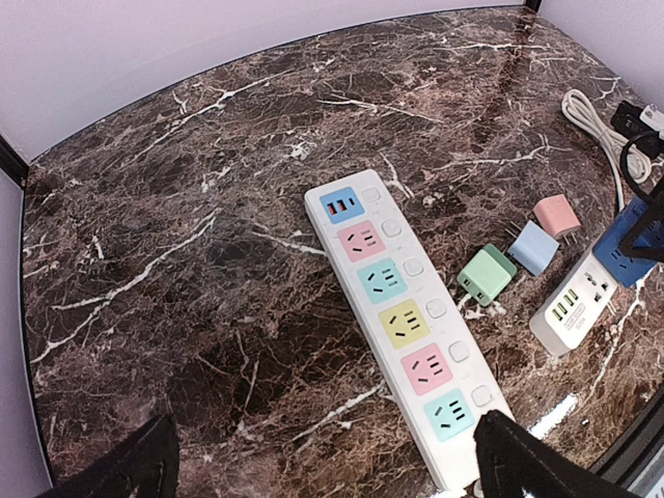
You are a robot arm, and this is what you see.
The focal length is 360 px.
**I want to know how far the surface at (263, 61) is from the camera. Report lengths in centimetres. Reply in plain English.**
Measured from the camera, the surface at (263, 61) is 50.3 cm away.

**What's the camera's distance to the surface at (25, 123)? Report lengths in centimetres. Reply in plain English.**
From the viewpoint of this photo, the surface at (25, 123) is 41.6 cm away.

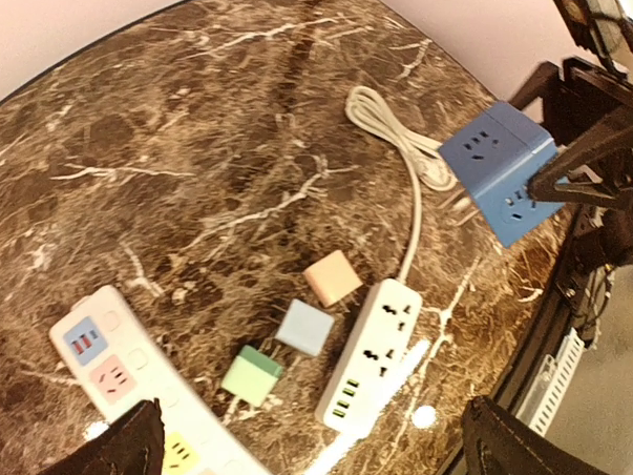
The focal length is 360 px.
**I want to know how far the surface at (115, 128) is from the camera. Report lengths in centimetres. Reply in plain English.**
Measured from the camera, the surface at (115, 128) is 37.0 cm away.

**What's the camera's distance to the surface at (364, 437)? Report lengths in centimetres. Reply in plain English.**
From the viewpoint of this photo, the surface at (364, 437) is 32.6 cm away.

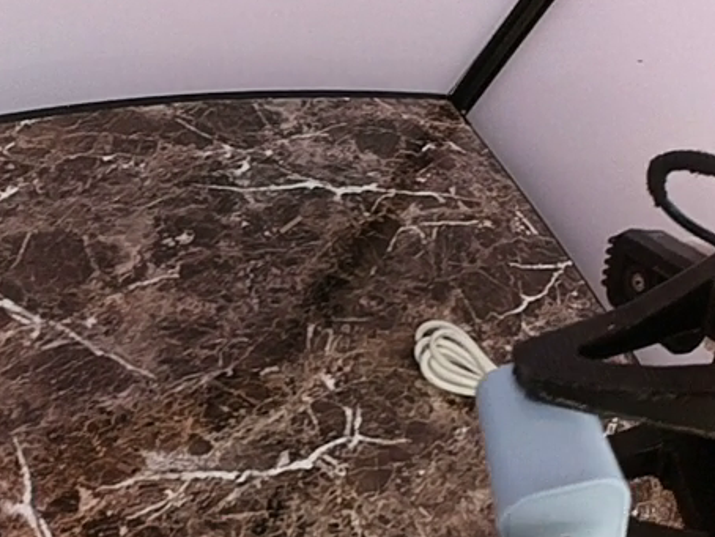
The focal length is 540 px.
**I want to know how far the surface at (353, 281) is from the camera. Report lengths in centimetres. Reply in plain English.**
Measured from the camera, the surface at (353, 281) is 47.9 cm away.

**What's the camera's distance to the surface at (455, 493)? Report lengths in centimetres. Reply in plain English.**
From the viewpoint of this photo, the surface at (455, 493) is 39.3 cm away.

